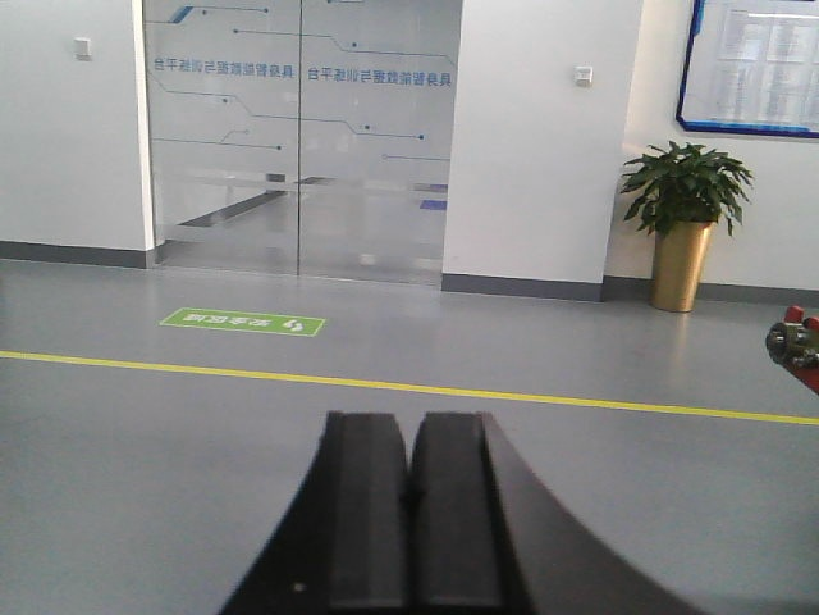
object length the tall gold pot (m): 0.49
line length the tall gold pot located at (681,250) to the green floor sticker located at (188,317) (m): 2.62
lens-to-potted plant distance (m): 3.31
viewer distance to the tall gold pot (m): 3.49
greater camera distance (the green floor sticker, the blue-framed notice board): blue-framed notice board
